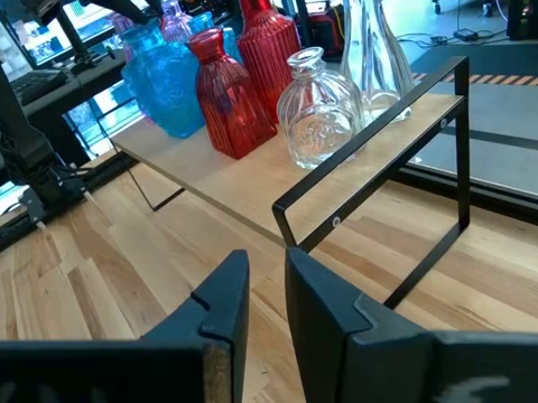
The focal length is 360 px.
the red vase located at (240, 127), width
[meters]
roughly 0.052 meters
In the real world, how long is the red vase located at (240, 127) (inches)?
roughly 4.4 inches
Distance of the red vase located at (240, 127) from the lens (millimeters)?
roughly 339 millimeters
